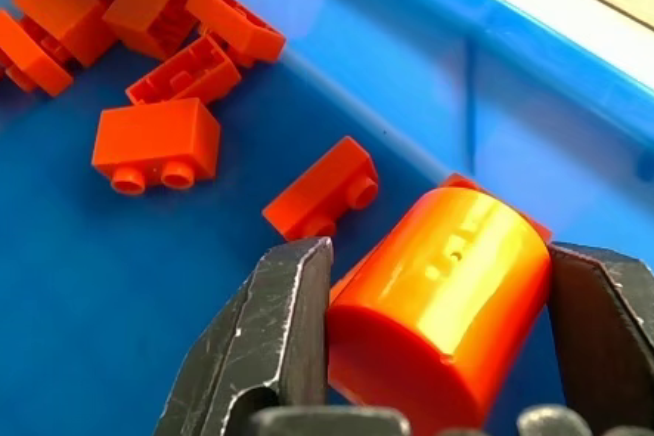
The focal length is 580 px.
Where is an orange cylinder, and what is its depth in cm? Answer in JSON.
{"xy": [439, 299], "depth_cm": 8.8}
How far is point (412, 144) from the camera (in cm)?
16.8
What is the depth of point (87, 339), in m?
0.166
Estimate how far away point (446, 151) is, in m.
0.164
